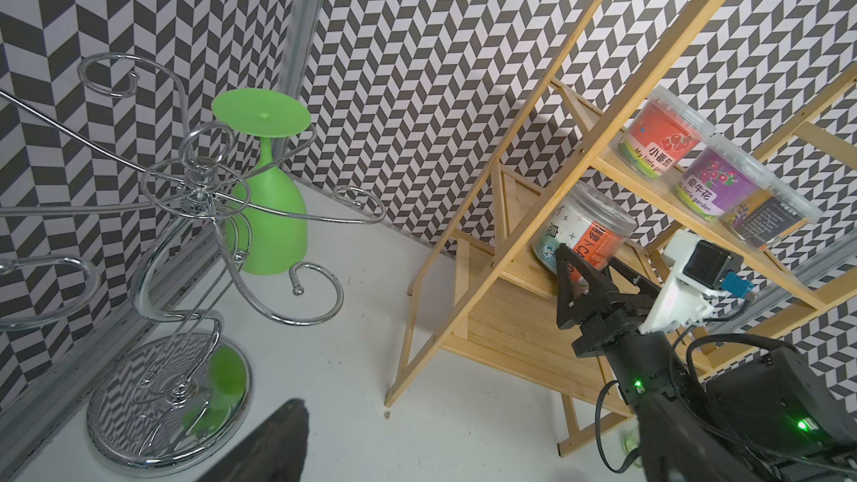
(1) What's the left-right separation from the fingertips to the jar at 669,128?
Solution: Looks like 19.0 cm to the right.
(2) How far is the jar at 669,128 in front of your fingers, counting only the gripper's forward direction?
Solution: 24.2 cm ahead.
(3) up or down, tool frame, gripper line to the jar at 669,128, how far
Solution: Looks like 1.7 cm up.
